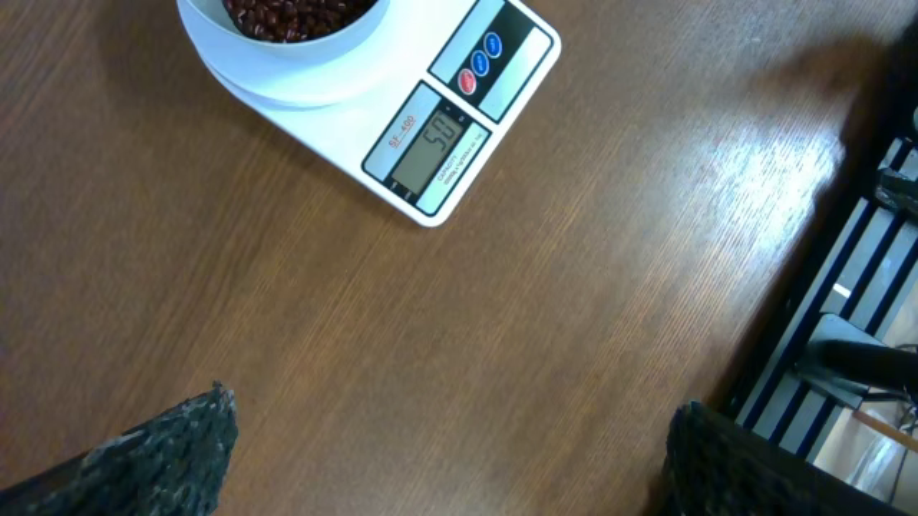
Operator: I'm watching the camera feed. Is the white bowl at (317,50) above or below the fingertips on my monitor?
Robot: Above
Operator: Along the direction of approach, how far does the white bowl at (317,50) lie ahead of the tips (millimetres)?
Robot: Approx. 186 millimetres
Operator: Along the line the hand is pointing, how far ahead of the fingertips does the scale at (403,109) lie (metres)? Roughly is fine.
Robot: Approx. 0.23 metres
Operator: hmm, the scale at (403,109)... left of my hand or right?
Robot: Left
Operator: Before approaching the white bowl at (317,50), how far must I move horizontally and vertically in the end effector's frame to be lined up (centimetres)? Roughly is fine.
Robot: 7 centimetres to the left / 6 centimetres up
